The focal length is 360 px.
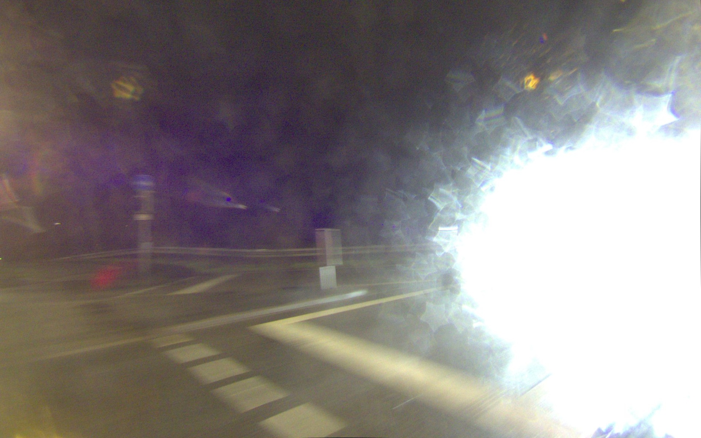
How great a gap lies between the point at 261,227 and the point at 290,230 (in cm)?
181

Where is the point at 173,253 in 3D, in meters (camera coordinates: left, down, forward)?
(9.04, 1.97, 18.97)

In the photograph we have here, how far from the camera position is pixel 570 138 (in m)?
79.5

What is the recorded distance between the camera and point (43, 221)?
104 feet

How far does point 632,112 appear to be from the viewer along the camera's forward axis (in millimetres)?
2141

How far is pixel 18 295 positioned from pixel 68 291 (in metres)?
1.00

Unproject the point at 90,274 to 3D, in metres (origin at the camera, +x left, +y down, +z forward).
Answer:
(10.11, 2.29, 14.37)

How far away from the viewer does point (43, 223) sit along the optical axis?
3202 cm

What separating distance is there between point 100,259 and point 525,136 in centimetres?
3478

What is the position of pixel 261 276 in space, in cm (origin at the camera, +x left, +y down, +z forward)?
(274, 191, 1172)

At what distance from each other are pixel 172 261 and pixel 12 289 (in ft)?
20.8

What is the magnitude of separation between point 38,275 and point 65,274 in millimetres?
867

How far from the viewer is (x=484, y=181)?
3208cm

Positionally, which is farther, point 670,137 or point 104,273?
point 670,137

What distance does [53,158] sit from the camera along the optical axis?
2414cm

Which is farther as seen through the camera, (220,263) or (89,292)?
(220,263)

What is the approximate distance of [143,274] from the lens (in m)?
14.0

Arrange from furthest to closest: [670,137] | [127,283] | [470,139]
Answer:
[670,137], [470,139], [127,283]

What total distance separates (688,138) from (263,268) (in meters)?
64.0

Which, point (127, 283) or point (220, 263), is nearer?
point (127, 283)

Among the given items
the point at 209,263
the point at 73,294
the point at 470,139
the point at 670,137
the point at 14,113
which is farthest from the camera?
the point at 670,137

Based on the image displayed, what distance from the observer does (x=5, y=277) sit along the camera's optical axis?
1417 centimetres

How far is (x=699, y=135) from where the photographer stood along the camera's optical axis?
1923 inches
